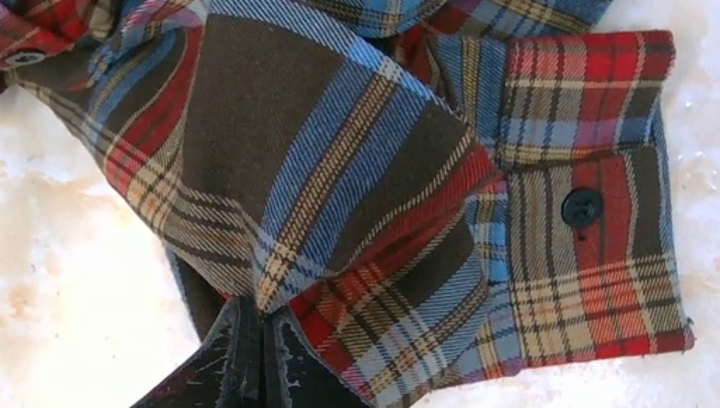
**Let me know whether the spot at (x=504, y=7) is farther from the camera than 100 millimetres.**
Yes.

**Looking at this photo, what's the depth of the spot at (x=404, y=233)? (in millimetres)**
151 millimetres.

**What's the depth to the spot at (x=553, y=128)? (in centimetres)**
It's roughly 19.7 centimetres from the lens.

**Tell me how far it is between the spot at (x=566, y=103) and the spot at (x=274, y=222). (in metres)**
Approximately 0.105 metres.

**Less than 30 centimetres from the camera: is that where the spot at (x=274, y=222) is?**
Yes.

